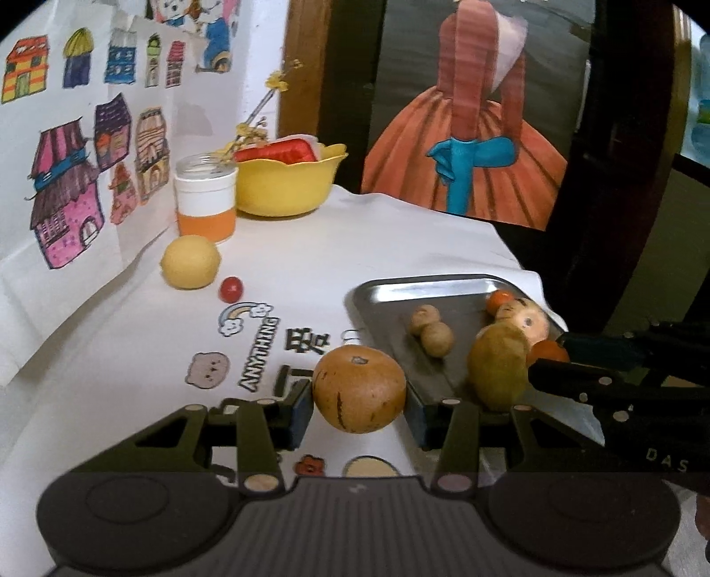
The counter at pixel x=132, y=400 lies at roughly 0.193 metres from the camera.
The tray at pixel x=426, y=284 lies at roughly 0.352 metres from the camera.
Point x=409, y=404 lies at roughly 0.131 metres from the camera.
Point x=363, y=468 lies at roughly 0.186 metres from the camera.
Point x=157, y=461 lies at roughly 0.060 metres from the camera.
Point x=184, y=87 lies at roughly 0.307 metres from the camera.
